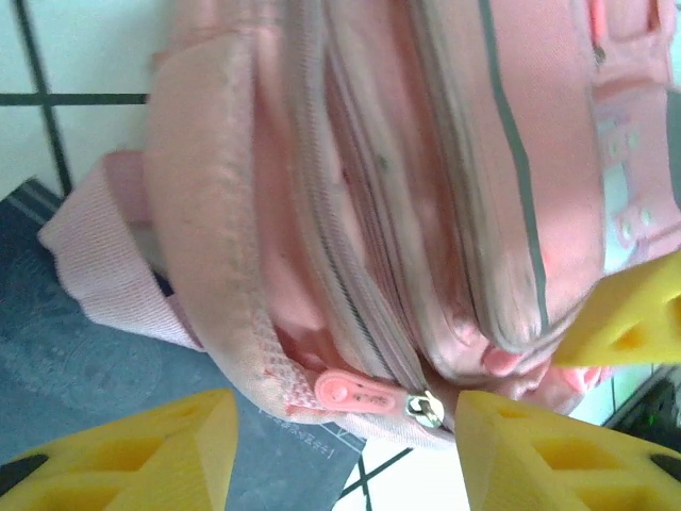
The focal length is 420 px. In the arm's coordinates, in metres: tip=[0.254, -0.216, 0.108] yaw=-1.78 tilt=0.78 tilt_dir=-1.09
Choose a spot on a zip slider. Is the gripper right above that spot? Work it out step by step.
Zip slider: at (342, 391)
Spot straight below the gripper: (255, 369)
Gap right in the image ≈ 0.028 m
Gap up in the image ≈ -0.010 m
Image right, in the arm's axes = (cos(yaw), sin(yaw)) = (cos(-1.78), sin(-1.78)) = (-0.208, -0.978)
Image up, in the arm's axes = (-sin(yaw), cos(yaw)) = (0.978, -0.208)
Move = gap right × image right + gap up × image up = 0.028 × (-0.208, -0.978) + (-0.010) × (0.978, -0.208) = (-0.016, -0.025) m
New position = tip + move = (0.254, -0.216) + (-0.016, -0.025) = (0.238, -0.241) m
Distance to move = √((-0.016)² + (-0.025)²) = 0.030 m
Lined up (within 0.02 m)? 0.030 ≥ 0.02, so no
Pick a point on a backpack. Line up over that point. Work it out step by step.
Backpack: at (381, 196)
Spot straight below the gripper: (255, 369)
Gap right in the image ≈ 0.052 m
Gap up in the image ≈ 0.057 m
Image right, in the arm's axes = (cos(yaw), sin(yaw)) = (cos(-1.78), sin(-1.78)) = (-0.208, -0.978)
Image up, in the arm's axes = (-sin(yaw), cos(yaw)) = (0.978, -0.208)
Move = gap right × image right + gap up × image up = 0.052 × (-0.208, -0.978) + 0.057 × (0.978, -0.208) = (0.045, -0.063) m
New position = tip + move = (0.254, -0.216) + (0.045, -0.063) = (0.299, -0.279) m
Distance to move = √(0.045² + (-0.063)²) = 0.077 m
Lined up already (within 0.02 m)? 0.077 ≥ 0.02, so no
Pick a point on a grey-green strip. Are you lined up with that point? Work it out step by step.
Grey-green strip: at (521, 160)
Spot straight below the gripper: (255, 369)
Gap right in the image ≈ 0.132 m
Gap up in the image ≈ 0.080 m
Image right, in the arm's axes = (cos(yaw), sin(yaw)) = (cos(-1.78), sin(-1.78)) = (-0.208, -0.978)
Image up, in the arm's axes = (-sin(yaw), cos(yaw)) = (0.978, -0.208)
Move = gap right × image right + gap up × image up = 0.132 × (-0.208, -0.978) + 0.080 × (0.978, -0.208) = (0.051, -0.146) m
New position = tip + move = (0.254, -0.216) + (0.051, -0.146) = (0.305, -0.362) m
Distance to move = √(0.051² + (-0.146)²) = 0.155 m
Lined up (within 0.02 m)? 0.155 ≥ 0.02, so no
